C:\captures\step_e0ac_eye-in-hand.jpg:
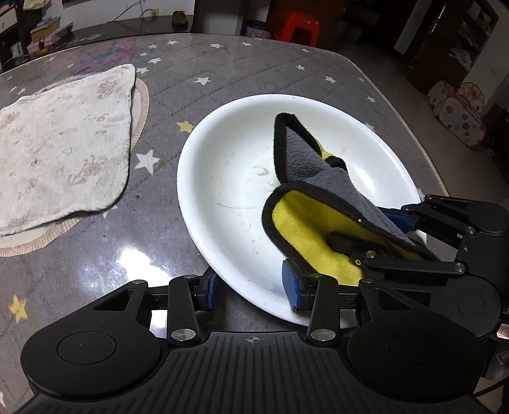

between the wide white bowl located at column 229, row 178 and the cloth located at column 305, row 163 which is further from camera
the wide white bowl

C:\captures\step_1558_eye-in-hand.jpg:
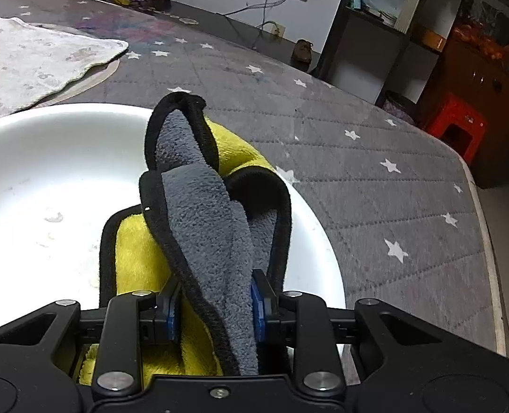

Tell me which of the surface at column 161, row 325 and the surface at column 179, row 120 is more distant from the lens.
the surface at column 179, row 120

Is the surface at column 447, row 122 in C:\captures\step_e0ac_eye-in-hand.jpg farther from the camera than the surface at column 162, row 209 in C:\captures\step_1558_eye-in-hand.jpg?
yes

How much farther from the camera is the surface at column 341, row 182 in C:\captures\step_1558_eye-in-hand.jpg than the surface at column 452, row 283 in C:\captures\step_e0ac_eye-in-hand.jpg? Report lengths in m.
0.212 m

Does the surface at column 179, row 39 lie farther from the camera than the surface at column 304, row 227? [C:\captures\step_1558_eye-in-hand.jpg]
yes

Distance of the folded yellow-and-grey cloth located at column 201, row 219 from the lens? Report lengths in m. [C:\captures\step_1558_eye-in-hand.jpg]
0.118 m

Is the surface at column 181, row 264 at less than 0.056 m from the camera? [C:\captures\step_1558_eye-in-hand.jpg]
no

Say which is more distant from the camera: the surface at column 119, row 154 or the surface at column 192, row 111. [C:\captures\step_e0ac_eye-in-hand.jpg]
the surface at column 192, row 111

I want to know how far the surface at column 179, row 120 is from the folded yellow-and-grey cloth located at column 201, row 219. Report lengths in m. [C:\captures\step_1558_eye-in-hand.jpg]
0.066 m

